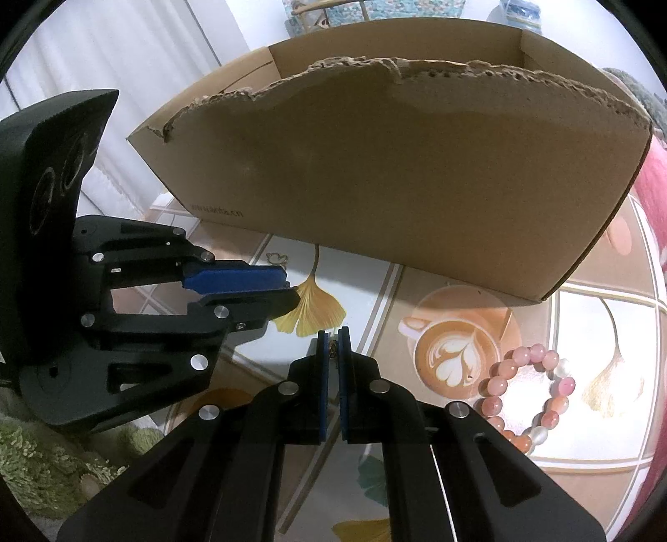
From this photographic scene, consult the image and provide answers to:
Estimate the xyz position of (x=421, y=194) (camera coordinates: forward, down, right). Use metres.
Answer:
(0.089, -0.031, 0.034)

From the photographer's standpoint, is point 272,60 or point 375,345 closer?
point 375,345

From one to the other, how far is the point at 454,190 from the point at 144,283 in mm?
160

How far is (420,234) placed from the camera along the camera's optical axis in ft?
0.36

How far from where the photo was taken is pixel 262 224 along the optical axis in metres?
0.17

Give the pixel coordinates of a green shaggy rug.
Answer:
[38, 463]

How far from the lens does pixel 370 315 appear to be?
13.3 centimetres

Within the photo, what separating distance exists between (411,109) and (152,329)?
11.4 centimetres

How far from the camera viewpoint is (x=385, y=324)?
5.05 inches

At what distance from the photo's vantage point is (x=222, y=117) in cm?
8.9

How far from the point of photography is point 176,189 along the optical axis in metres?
0.18

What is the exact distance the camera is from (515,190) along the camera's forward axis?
65 millimetres

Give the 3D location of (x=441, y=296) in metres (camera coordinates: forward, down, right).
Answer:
(0.127, 0.011, 0.059)

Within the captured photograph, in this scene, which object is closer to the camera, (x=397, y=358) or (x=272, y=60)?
(x=397, y=358)

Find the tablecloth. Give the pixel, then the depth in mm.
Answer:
[450, 346], 113 mm

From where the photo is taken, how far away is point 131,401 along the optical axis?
0.06m

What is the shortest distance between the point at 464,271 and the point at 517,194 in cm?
5.9

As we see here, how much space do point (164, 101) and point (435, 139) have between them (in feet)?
4.92

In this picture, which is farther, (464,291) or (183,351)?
(464,291)

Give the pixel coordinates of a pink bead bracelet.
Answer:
(530, 392)
